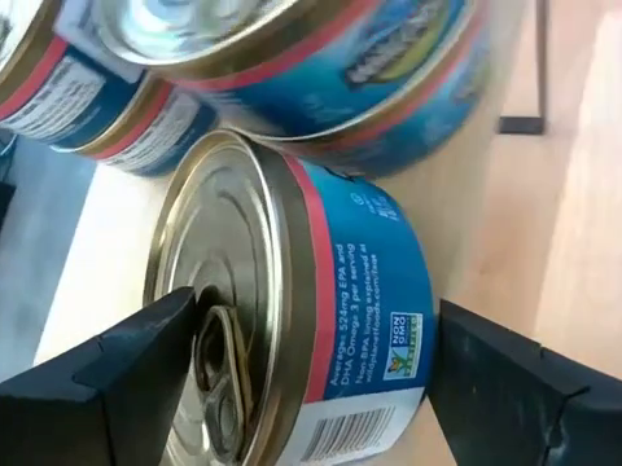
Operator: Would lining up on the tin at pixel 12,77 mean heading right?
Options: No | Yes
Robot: No
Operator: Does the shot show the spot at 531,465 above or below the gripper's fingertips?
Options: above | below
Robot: below
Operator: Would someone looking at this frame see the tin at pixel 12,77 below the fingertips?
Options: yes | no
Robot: no
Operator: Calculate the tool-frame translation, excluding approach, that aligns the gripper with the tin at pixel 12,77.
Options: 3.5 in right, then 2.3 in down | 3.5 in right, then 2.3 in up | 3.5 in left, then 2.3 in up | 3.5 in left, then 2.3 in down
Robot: 3.5 in left, then 2.3 in up
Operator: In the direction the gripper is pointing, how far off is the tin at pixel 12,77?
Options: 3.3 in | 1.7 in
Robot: 1.7 in
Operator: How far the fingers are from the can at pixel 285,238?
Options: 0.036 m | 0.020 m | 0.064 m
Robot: 0.036 m
